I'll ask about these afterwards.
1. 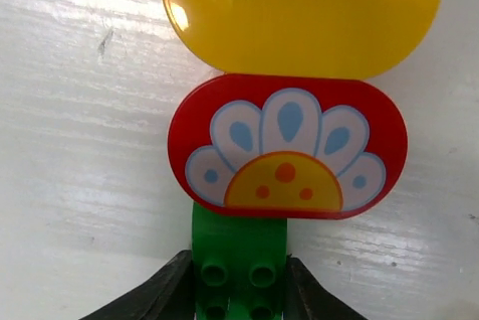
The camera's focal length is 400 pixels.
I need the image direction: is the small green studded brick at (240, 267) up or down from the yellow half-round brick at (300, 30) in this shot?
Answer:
down
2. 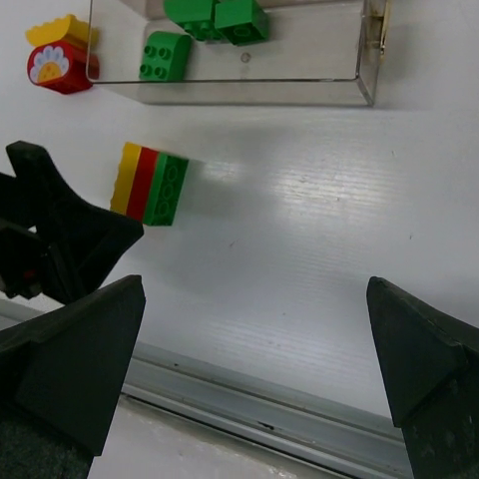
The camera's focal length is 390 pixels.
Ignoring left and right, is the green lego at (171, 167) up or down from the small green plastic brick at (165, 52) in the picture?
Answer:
down
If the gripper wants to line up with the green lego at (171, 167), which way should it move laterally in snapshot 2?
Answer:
left
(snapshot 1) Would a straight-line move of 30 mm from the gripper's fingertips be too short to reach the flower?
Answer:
yes
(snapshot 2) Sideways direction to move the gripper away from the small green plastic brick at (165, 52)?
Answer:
right
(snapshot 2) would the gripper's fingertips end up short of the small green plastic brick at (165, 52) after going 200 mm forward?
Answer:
yes
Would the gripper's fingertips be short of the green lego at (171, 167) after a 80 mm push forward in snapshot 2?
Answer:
yes
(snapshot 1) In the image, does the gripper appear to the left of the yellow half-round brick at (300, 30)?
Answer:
yes
